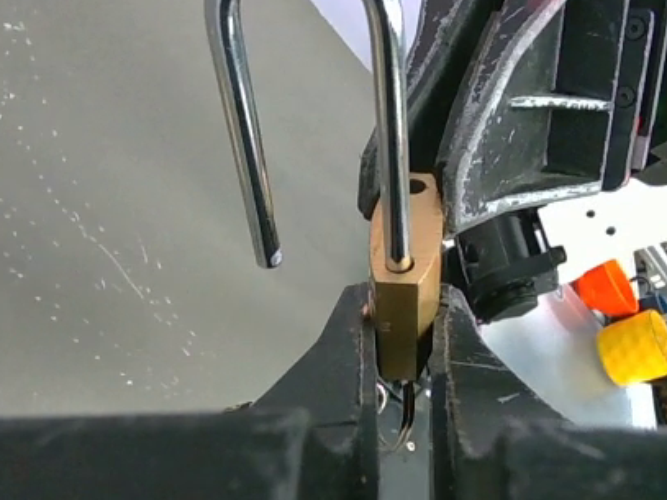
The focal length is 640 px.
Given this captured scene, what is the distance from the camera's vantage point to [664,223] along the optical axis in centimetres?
45.0

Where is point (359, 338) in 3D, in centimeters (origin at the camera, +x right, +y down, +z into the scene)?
(0.5, 1.5, 10.8)

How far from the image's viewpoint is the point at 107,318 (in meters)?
0.370

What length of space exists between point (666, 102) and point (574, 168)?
12.8 centimetres

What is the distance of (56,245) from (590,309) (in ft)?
2.524

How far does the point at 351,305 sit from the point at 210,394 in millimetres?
292

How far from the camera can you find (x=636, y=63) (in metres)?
0.163

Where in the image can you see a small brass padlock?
[405, 268]

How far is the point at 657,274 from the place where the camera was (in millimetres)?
1327

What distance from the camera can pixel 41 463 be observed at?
36mm

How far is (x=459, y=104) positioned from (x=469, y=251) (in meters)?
0.383

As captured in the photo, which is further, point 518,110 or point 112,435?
point 518,110

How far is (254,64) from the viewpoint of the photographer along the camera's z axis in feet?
1.835

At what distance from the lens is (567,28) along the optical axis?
165 millimetres

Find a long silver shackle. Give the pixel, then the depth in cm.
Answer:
(392, 107), 9.8 cm

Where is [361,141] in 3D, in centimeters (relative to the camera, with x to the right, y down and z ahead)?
(2.9, -10.9, 64.3)

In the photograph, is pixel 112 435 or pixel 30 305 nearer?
pixel 112 435

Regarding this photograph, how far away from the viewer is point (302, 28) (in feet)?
2.108
